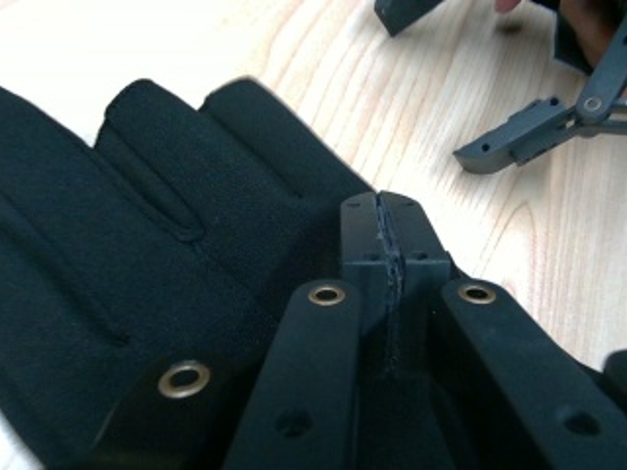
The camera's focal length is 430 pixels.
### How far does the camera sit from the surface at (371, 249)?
Approx. 8.8cm.

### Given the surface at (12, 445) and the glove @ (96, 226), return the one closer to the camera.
The surface at (12, 445).

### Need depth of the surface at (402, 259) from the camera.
Approx. 8.4cm.

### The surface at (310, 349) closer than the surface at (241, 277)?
Yes.

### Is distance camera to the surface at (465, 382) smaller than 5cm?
No.

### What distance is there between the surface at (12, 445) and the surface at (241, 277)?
Approx. 6.6cm.

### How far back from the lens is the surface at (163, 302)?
Approx. 11.8cm.

